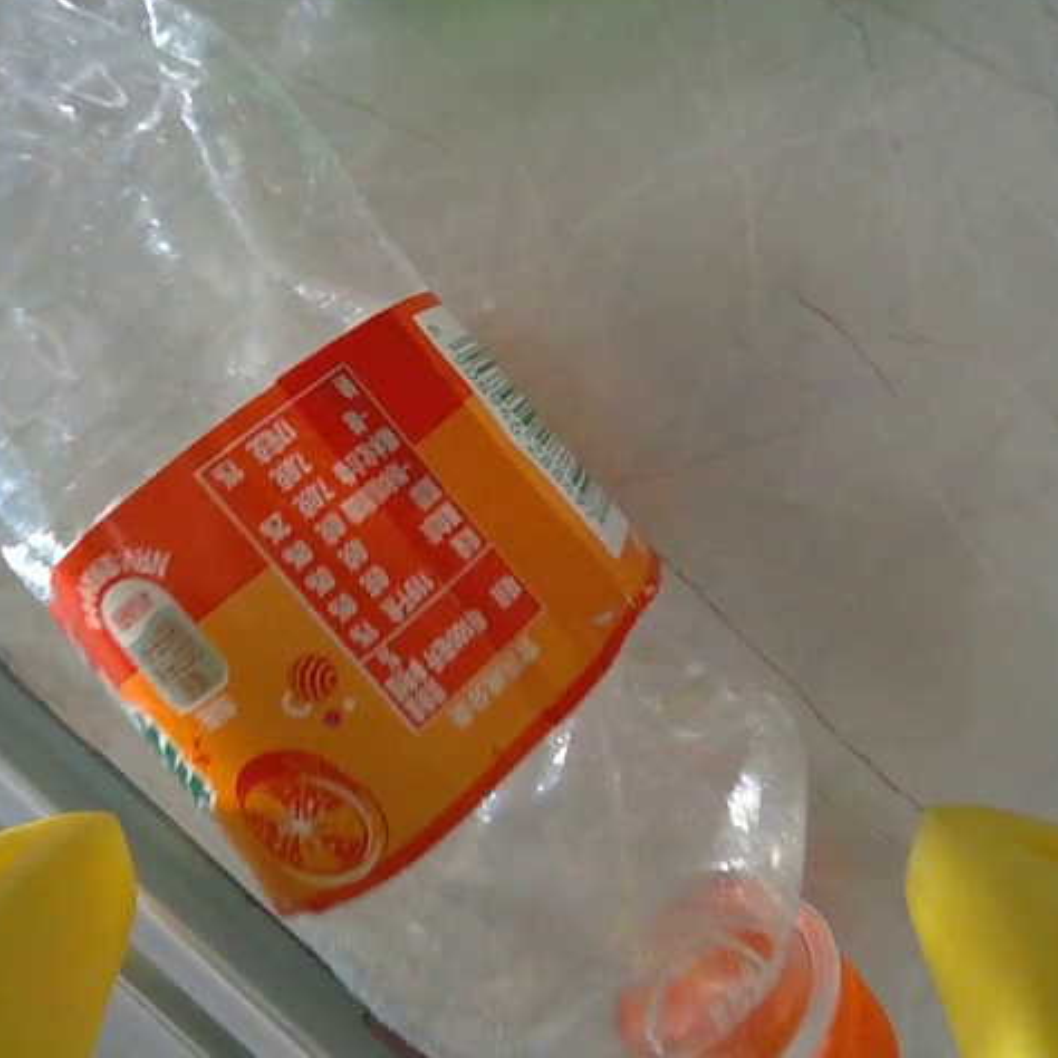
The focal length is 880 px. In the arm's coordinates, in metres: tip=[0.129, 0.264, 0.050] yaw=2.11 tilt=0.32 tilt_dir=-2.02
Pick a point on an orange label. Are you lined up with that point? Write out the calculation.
Orange label: at (391, 623)
Going straight down, the gripper lands at: (564, 709)
Offset right in the picture ≈ -0.009 m
Offset up in the picture ≈ 0.028 m
Picture right, in the arm's axes = (cos(yaw), sin(yaw)) = (cos(2.11), sin(2.11)) = (-0.513, 0.858)
Picture up, in the arm's axes = (-sin(yaw), cos(yaw)) = (-0.858, -0.513)
Move = offset right · picture right + offset up · picture up = -0.009 · (-0.513, 0.858) + 0.028 · (-0.858, -0.513) = (-0.019, -0.022) m
Goal = tip + move = (0.129, 0.264) + (-0.019, -0.022) = (0.110, 0.242) m
Distance to move = √((-0.019)² + (-0.022)²) = 0.029 m
Lined up (within 0.02 m)? 0.029 ≥ 0.02, so no
